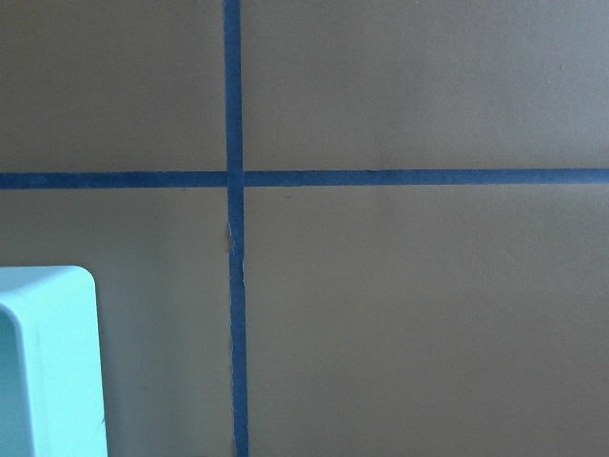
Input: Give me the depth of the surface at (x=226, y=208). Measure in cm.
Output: About 28.2 centimeters
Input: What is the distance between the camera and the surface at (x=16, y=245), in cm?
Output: About 27.3 centimeters
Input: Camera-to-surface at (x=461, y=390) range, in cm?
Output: About 31.4 centimeters
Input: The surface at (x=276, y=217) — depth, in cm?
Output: About 28.6 centimeters
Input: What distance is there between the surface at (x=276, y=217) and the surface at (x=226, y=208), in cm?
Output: About 3.2 centimeters
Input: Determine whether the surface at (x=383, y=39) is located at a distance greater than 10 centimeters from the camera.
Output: Yes
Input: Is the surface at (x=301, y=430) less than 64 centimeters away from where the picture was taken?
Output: Yes
